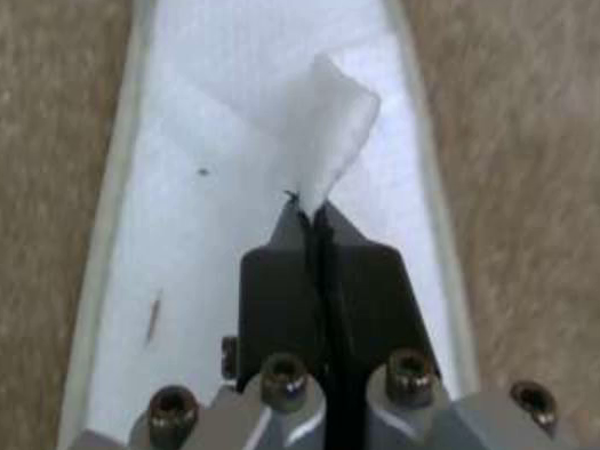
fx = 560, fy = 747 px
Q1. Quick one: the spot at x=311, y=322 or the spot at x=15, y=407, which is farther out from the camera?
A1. The spot at x=15, y=407

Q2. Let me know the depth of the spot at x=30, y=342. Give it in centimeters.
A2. 15 cm

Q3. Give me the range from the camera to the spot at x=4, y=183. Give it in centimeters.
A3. 16 cm

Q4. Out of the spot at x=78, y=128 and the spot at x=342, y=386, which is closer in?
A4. The spot at x=342, y=386

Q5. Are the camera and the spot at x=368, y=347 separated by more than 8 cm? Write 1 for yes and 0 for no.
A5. 1

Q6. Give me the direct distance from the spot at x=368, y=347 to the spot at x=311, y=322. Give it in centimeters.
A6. 1 cm

